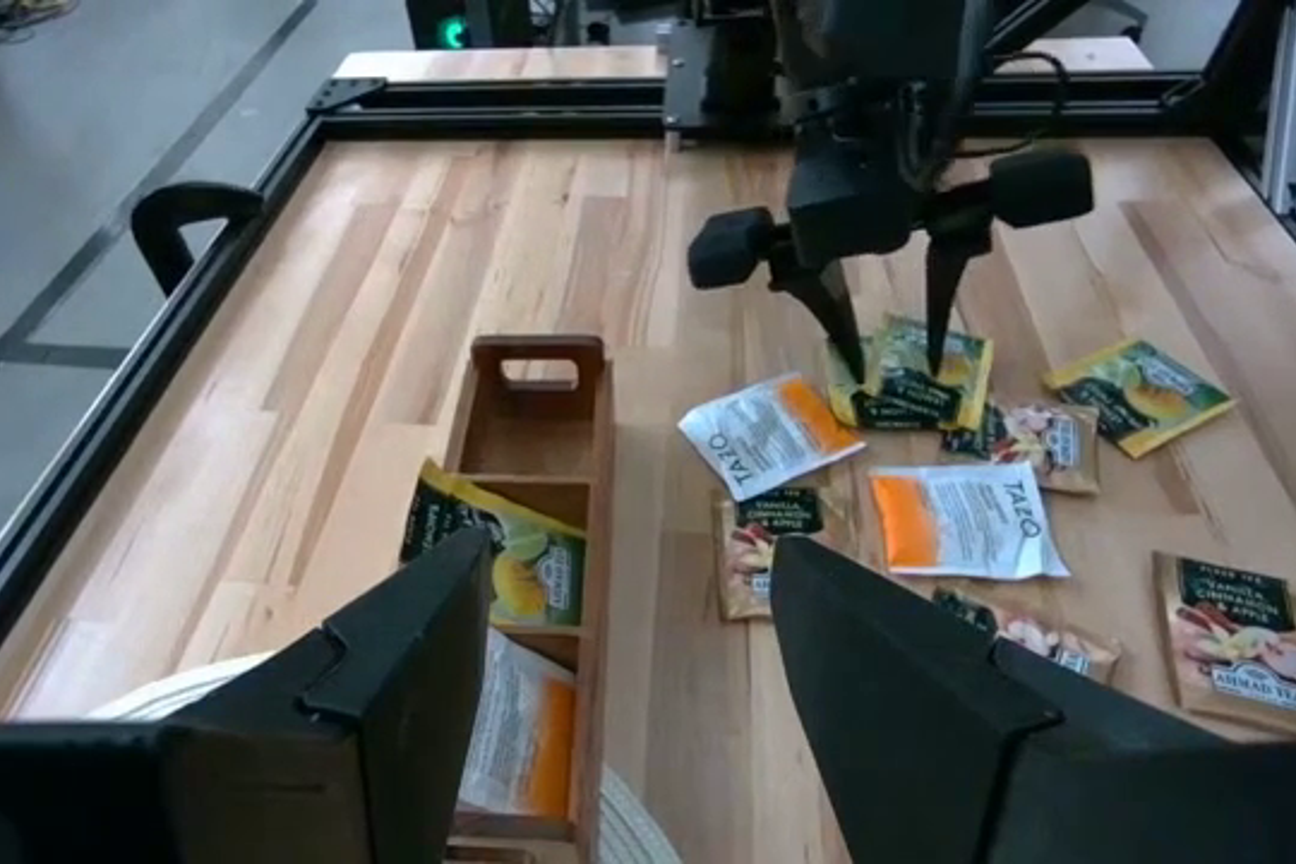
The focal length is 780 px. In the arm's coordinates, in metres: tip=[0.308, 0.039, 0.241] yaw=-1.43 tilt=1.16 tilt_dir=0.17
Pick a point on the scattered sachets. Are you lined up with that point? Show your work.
Scattered sachets: pixel (966, 519)
Spot straight below the gripper: below the picture
Offset right in the picture: about 0.162 m
Offset up in the picture: about 0.183 m
Picture right, in the arm's axes = (cos(yaw), sin(yaw)) = (cos(-1.43), sin(-1.43)) = (0.140, -0.990)
Picture up, in the arm's axes = (-sin(yaw), cos(yaw)) = (0.990, 0.140)
Move = offset right * picture right + offset up * picture up = 0.162 * (0.140, -0.990) + 0.183 * (0.990, 0.140) = (0.204, -0.135) m
New position = tip + move = (0.308, 0.039) + (0.204, -0.135) = (0.512, -0.096) m
Distance to move = sqrt(0.204^2 + (-0.135)^2) = 0.245 m
Lined up (within 0.02 m)? 0.245 >= 0.02, so no
